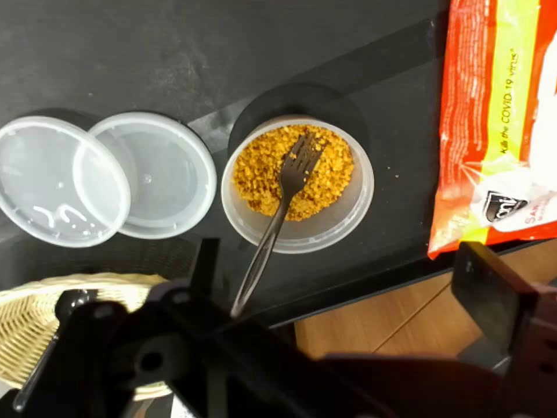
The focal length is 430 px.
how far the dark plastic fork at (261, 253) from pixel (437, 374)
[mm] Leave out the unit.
269

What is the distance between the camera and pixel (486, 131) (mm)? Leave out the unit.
318

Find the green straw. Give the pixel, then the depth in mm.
not in the image

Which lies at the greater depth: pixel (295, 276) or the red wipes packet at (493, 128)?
pixel (295, 276)

